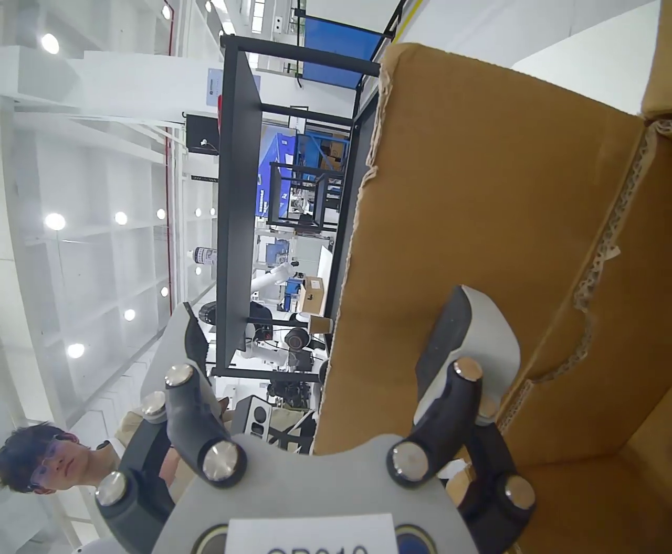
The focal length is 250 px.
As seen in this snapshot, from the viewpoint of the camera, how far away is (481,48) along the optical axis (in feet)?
4.481

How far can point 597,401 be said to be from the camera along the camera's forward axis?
16.5 cm

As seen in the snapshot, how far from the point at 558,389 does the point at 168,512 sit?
0.212 metres

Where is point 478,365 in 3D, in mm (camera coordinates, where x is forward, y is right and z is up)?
(74, 43, -24)

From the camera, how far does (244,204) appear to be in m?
0.701

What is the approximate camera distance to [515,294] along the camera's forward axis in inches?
5.40

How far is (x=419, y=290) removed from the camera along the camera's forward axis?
0.137 metres

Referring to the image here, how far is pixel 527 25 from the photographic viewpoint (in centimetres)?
103.1

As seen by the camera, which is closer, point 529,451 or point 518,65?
point 529,451

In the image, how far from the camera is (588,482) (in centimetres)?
17.8

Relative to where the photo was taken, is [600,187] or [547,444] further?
[547,444]

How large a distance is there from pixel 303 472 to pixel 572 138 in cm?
17.4

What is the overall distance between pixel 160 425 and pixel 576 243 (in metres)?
0.199

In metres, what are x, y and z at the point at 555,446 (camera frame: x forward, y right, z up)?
(0.181, 0.167, -0.122)

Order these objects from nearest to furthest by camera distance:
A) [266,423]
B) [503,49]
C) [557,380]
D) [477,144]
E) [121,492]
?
1. [121,492]
2. [477,144]
3. [557,380]
4. [266,423]
5. [503,49]

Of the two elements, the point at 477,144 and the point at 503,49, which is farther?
the point at 503,49

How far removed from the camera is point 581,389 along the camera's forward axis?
0.524 feet

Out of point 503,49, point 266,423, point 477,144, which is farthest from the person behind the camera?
point 503,49

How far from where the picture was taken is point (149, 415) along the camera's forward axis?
0.077 m

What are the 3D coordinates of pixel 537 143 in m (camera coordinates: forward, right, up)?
(0.112, 0.097, 0.066)

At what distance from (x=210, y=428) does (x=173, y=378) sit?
2.2cm

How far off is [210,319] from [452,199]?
1796mm

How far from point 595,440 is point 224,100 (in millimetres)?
719
